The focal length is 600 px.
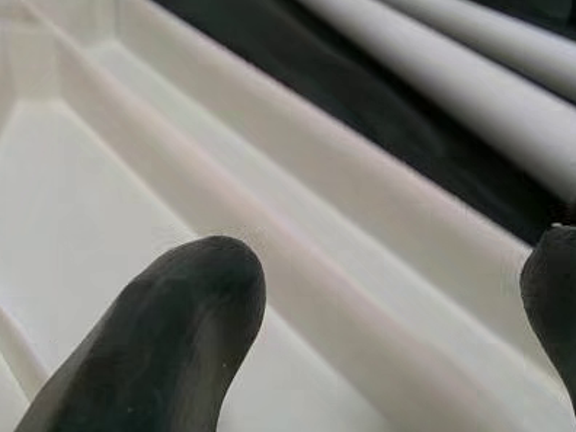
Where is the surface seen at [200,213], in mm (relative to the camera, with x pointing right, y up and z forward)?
(-30, 1, 209)

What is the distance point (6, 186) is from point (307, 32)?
22.2 centimetres

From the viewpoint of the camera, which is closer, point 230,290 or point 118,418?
point 118,418

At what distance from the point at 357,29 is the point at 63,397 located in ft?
1.082

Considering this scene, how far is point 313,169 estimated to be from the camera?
218 millimetres

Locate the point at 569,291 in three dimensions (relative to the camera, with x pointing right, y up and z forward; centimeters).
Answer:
(4.1, -1.1, 8.2)

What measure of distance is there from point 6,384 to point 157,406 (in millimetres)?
110

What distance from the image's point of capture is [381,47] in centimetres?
33.3

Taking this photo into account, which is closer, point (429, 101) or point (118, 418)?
point (118, 418)

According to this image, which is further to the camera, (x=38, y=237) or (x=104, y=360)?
(x=38, y=237)

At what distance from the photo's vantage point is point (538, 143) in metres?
0.235

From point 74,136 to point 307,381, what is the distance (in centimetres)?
15.2

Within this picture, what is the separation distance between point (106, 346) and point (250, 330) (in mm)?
36

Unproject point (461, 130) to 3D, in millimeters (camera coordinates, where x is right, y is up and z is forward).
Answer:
(85, 42, 282)

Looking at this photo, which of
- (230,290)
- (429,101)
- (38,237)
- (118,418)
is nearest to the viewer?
(118,418)

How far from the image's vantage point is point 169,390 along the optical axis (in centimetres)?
6.4

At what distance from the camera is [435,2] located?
0.381 metres

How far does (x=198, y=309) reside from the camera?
77 millimetres

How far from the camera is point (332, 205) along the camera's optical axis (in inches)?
8.32

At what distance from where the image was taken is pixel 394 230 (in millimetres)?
193

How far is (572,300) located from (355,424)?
0.082m

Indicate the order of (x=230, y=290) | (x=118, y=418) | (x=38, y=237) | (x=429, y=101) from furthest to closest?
(x=429, y=101), (x=38, y=237), (x=230, y=290), (x=118, y=418)

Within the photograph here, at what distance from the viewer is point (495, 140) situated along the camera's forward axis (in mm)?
259
